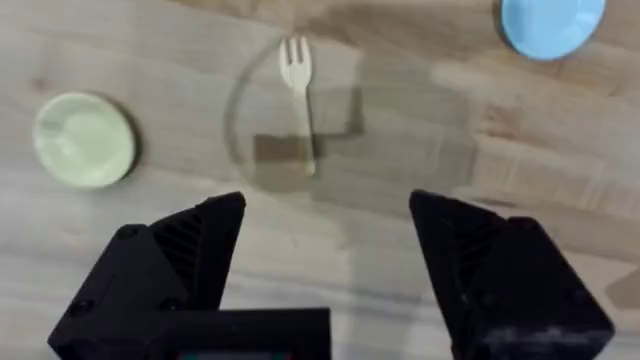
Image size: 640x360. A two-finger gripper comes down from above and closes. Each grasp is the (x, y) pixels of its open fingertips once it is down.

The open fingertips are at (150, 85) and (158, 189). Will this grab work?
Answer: No

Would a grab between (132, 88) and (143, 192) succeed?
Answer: No

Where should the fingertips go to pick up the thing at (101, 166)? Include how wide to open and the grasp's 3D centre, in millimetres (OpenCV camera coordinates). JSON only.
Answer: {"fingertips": [[63, 88], [116, 186]], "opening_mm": 90, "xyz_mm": [-198, -30, 311]}

